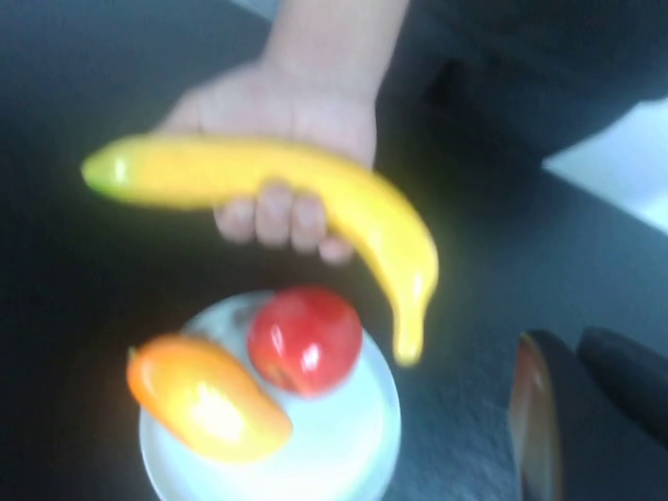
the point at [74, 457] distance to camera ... 18.0 inches
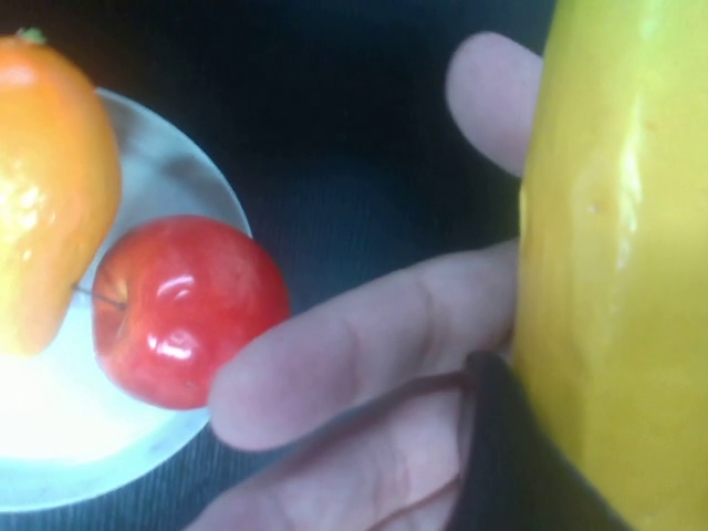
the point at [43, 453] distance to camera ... 12.9 inches
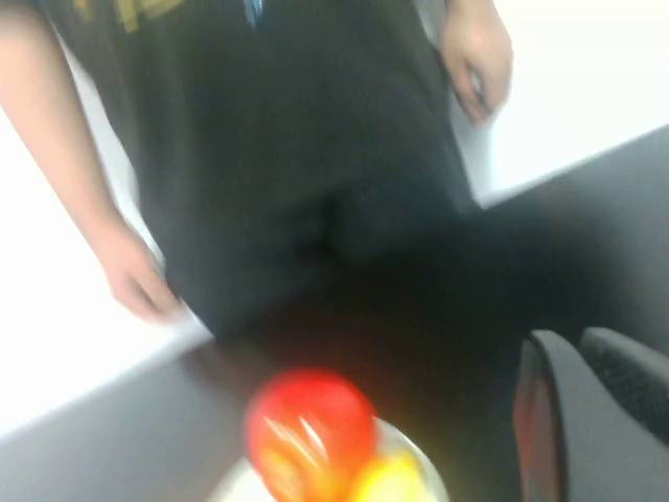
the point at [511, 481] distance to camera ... 17.4 inches
